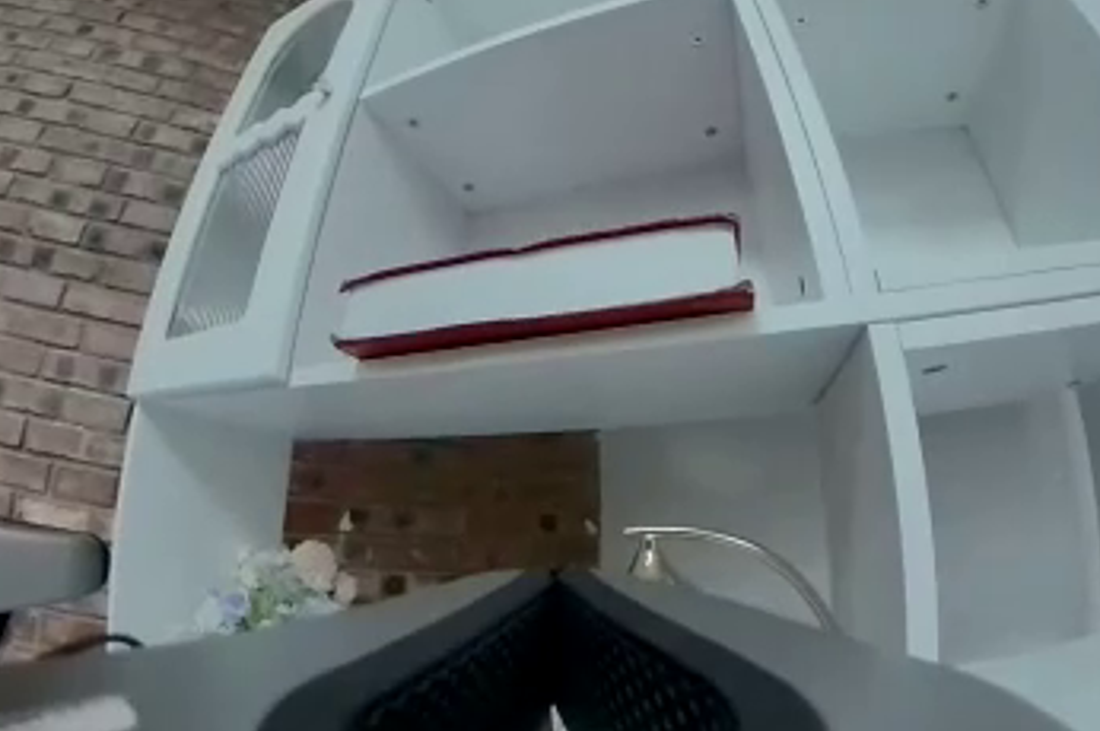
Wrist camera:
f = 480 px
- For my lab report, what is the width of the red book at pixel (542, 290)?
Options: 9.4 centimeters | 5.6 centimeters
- 5.6 centimeters
